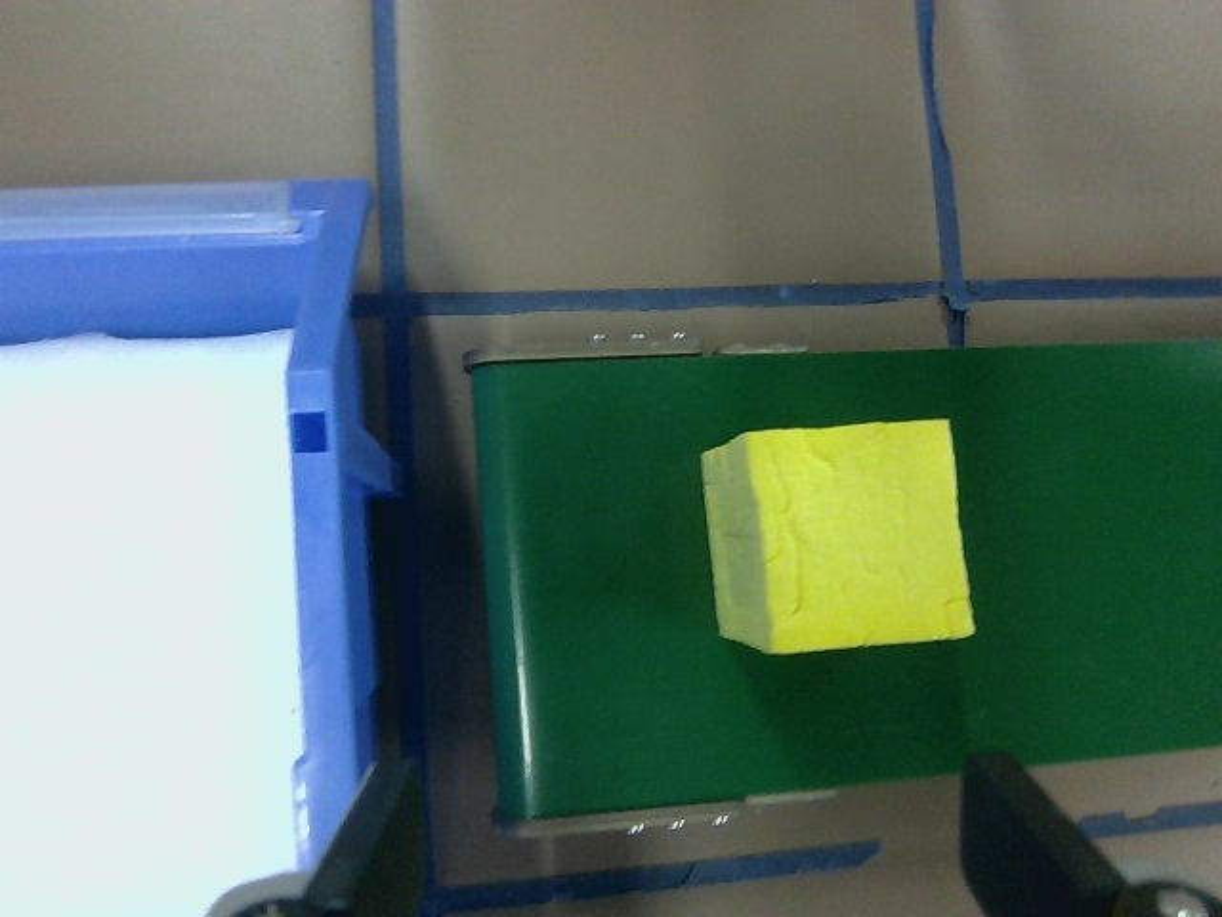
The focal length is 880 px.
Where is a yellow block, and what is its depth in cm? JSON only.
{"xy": [833, 520], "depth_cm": 24.7}
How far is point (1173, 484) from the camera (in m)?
0.317
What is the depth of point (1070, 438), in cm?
31.5
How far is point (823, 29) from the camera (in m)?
0.399
